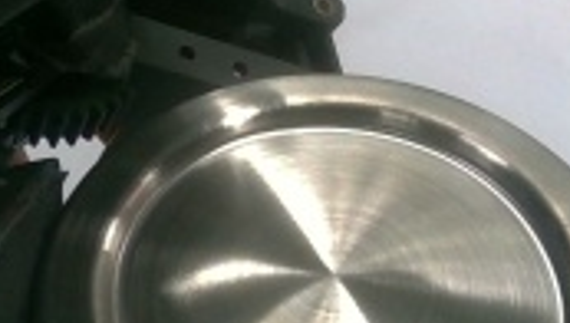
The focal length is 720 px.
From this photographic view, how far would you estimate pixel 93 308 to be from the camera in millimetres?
75

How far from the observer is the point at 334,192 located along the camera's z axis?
8.6 cm

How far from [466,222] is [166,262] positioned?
3.5 cm

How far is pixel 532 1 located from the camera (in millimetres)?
465

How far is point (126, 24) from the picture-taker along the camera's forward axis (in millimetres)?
114

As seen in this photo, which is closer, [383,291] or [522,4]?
[383,291]

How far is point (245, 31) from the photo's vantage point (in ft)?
0.46

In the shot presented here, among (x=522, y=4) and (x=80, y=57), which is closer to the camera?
(x=80, y=57)

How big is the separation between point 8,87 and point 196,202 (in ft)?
0.12

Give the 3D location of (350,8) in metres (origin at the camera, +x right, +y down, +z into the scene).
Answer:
(0.042, -0.099, 0.463)

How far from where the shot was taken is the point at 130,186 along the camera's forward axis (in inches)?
3.29

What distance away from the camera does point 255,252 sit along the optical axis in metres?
0.08

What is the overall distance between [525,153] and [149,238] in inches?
1.89

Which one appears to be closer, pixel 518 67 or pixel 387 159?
pixel 387 159

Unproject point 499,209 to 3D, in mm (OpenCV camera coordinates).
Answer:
(26, 6, 87)

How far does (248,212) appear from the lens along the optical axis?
84 mm

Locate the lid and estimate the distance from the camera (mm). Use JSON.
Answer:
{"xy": [341, 311], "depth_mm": 78}
